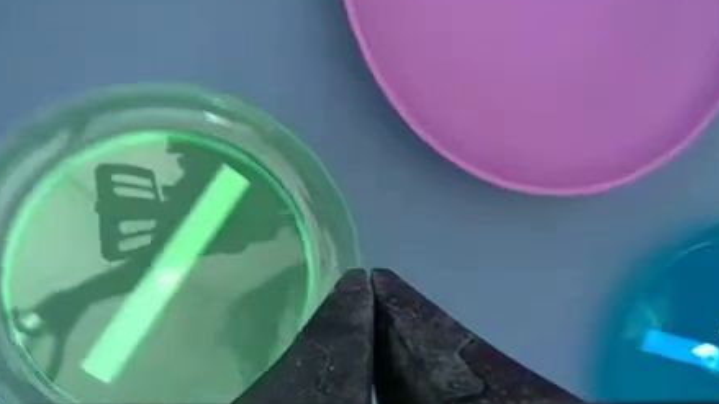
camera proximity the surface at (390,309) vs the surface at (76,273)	the surface at (390,309)
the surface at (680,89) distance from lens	9.7 inches
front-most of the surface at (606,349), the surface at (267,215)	the surface at (267,215)
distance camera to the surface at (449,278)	9.5 inches
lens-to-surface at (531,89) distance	9.2 inches
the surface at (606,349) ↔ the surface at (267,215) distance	7.1 inches
